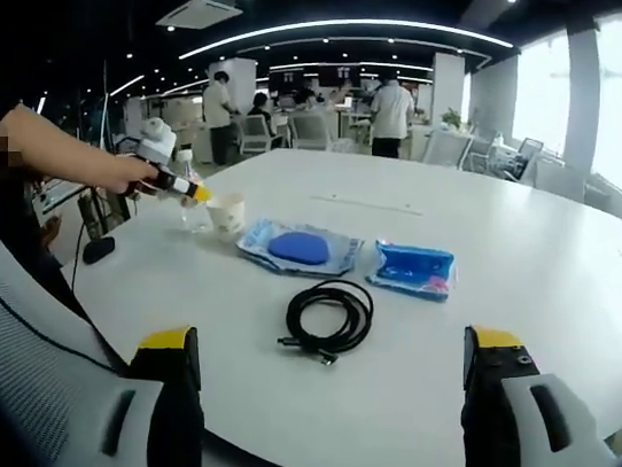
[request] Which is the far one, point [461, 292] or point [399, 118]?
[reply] Point [399, 118].
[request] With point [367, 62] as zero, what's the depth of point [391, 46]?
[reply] Roughly -65 cm.
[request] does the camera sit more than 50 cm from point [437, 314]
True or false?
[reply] False.
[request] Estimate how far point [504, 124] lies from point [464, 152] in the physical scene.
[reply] Roughly 318 cm.
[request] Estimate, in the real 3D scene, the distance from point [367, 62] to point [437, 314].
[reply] Roughly 626 cm.
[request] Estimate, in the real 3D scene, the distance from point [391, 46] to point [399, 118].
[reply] Roughly 342 cm.
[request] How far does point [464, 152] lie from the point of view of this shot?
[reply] Roughly 145 cm.
